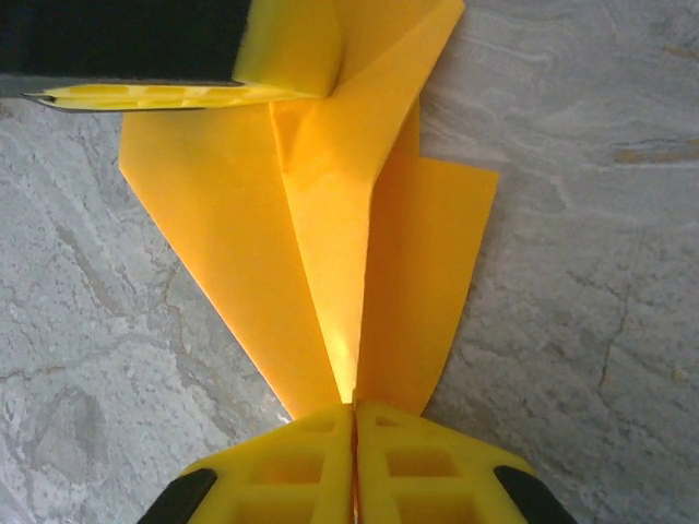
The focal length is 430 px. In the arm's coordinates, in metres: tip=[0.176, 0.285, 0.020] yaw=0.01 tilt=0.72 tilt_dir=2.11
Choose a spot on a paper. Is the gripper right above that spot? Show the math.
Paper: pixel (328, 218)
Spot straight below the gripper: (366, 418)
Offset right in the image ≈ -0.007 m
Offset up in the image ≈ 0.048 m
Image right, in the arm's axes = (cos(yaw), sin(yaw)) = (cos(0.01), sin(0.01)) = (1.000, 0.010)
Image up, in the arm's axes = (-sin(yaw), cos(yaw)) = (-0.010, 1.000)
Move = offset right * image right + offset up * image up = -0.007 * (1.000, 0.010) + 0.048 * (-0.010, 1.000) = (-0.007, 0.048) m
New position = tip + move = (0.176, 0.285) + (-0.007, 0.048) = (0.169, 0.333) m
Distance to move = sqrt((-0.007)^2 + 0.048^2) = 0.049 m
Lined up (within 0.02 m)? 0.049 >= 0.02, so no
